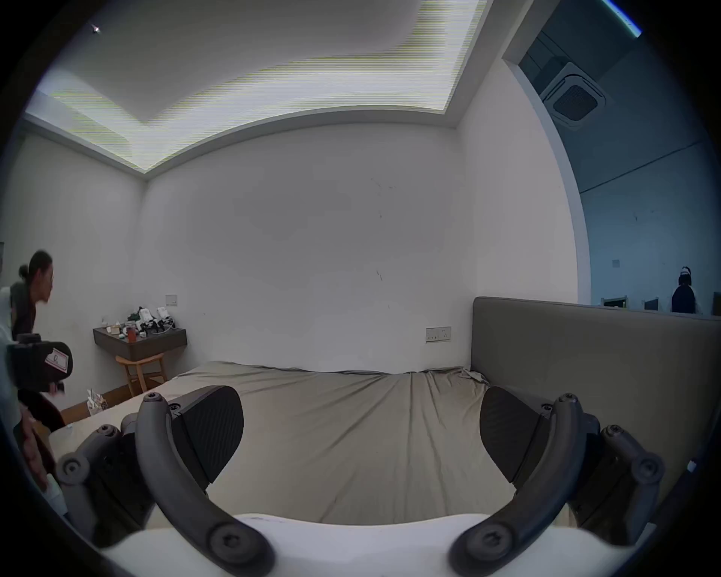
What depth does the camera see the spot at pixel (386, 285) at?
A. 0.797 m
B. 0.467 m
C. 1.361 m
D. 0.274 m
C.
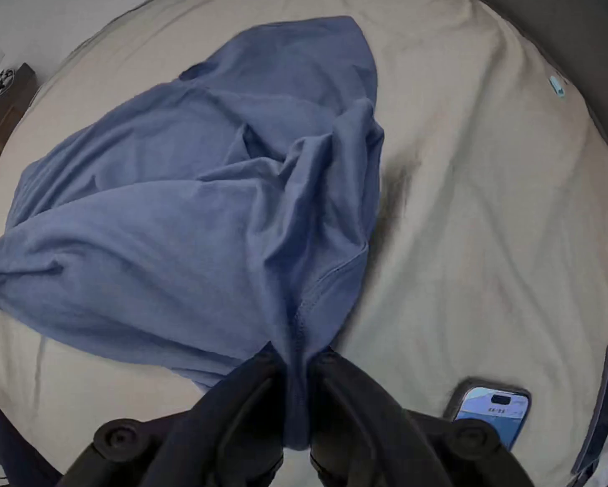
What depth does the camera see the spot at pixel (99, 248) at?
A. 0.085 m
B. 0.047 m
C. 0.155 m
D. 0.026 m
C.
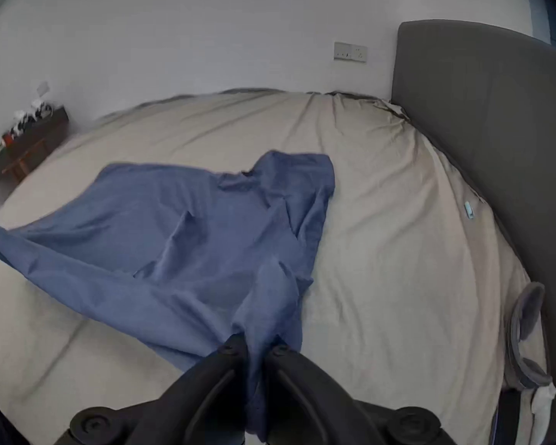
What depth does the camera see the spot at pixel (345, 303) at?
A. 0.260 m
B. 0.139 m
A.
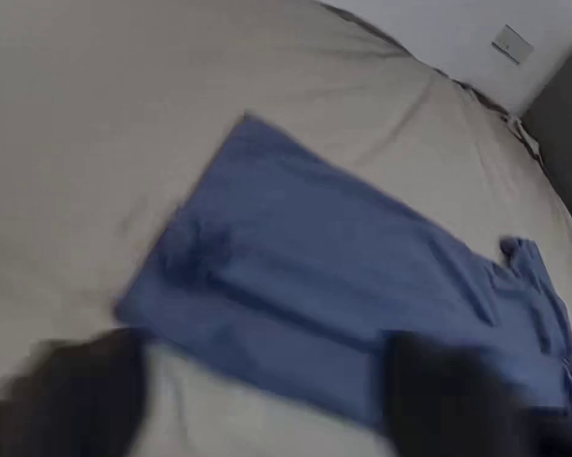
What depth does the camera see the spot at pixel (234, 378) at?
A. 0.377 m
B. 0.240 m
B.
